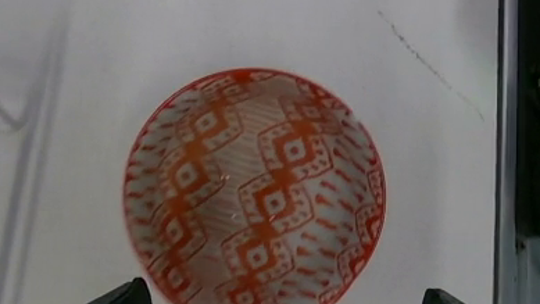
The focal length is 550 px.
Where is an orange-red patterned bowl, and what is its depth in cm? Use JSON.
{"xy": [254, 188], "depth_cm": 28.9}
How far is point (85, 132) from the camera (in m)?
0.313
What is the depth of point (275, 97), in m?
0.253
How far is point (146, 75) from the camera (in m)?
0.323
